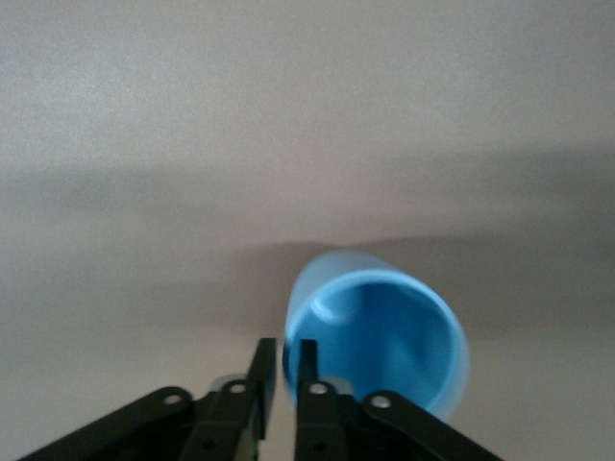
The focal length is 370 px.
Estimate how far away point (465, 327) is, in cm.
26.6
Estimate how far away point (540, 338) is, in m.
0.266
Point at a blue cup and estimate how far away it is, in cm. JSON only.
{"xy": [387, 335], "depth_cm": 21.8}
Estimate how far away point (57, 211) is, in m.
0.251
